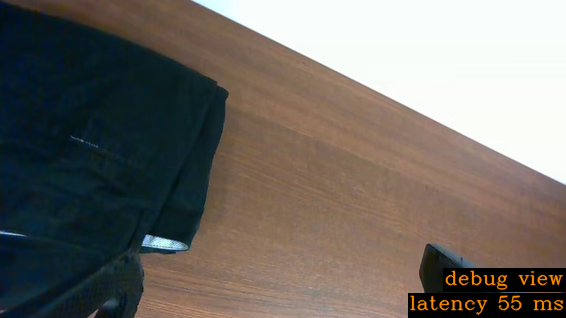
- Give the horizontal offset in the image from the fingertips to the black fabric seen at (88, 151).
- Around 202 mm to the left.
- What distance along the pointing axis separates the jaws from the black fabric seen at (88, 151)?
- It's 196 mm.
